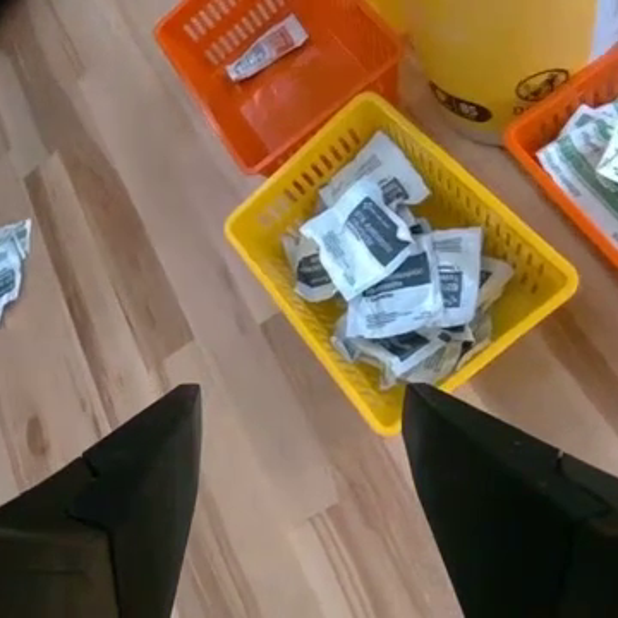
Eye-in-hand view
Q1. How far does the camera sit from the orange basket at 268,110? Tell me briefly.
A1. The depth is 0.399m.

Q2. Measure how far the yellow basket at 462,205 sits above or below the gripper's centerline in the wrist view. Tell me briefly.
A2. 0.005m up relative to the gripper axis.

Q3. What direction, left or right, puts the gripper in line with the yellow basket at 462,205? Tell me briefly.
A3. The answer is right.

